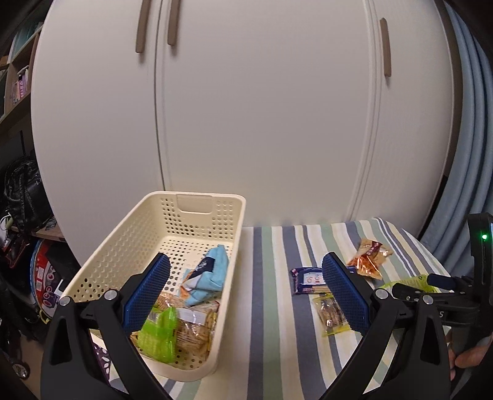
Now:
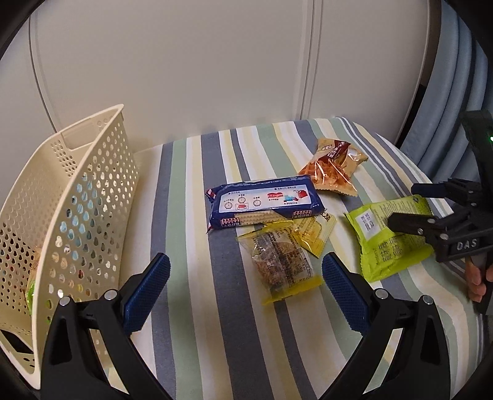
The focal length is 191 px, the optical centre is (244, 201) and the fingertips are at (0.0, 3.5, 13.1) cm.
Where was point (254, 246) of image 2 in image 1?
[322, 304]
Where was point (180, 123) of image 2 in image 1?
[267, 212]
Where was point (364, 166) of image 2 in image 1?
[390, 258]
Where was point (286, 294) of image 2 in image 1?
[335, 331]
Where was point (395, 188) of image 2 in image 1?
[409, 272]
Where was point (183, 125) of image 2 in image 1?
[269, 214]
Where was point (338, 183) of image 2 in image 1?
[371, 271]
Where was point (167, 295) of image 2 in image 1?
[264, 330]
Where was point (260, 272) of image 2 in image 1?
[323, 319]
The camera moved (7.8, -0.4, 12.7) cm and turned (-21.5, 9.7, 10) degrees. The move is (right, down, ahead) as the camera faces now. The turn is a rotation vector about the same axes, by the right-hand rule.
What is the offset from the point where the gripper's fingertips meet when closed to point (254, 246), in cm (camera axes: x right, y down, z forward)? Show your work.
In image 1: (322, 304)
Lens distortion: too large to triangulate
Depth by eye ≈ 16.0 cm
Right of the camera = (x - centre x) * depth / focal length = (254 - 244) * 16.0 / 191 = 0.8 cm
Down from the camera = (y - centre y) * depth / focal length = (246 - 201) * 16.0 / 191 = 3.8 cm
Offset = (right, down, depth) - fingertips = (0.8, 3.8, 16.0) - (0.0, 3.5, 13.1) = (0.8, 0.3, 2.9) cm
Would closing now pinch that exact spot? no
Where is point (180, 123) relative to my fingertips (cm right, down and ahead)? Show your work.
In image 1: (267, 212)
Lens distortion: too large to triangulate
Depth by eye ≈ 27.4 cm
Right of the camera ≈ -10.2 cm
Down from the camera ≈ -12.6 cm
Offset = (right, down, depth) - fingertips = (-10.2, -12.6, 27.4) - (0.0, 3.5, 13.1) = (-10.2, -16.1, 14.3) cm
Would closing now pinch that exact spot? no
